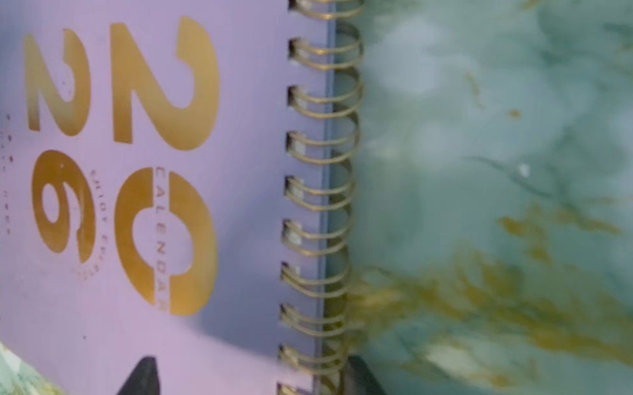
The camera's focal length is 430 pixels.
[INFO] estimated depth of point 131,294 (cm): 13
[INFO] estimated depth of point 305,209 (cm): 10
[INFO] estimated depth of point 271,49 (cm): 9
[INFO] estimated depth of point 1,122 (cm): 15
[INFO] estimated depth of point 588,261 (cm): 8
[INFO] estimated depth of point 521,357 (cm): 9
